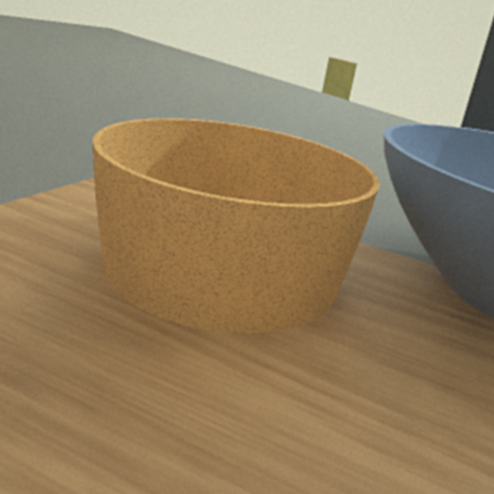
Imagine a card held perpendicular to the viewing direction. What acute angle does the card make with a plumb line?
24 deg
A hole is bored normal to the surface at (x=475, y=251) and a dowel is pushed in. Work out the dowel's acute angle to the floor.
35 deg
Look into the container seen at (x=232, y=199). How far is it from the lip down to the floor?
56 mm
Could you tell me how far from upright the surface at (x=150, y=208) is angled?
5 deg
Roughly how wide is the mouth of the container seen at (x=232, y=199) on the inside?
124 mm
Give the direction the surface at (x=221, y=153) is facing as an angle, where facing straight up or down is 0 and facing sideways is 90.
84 deg
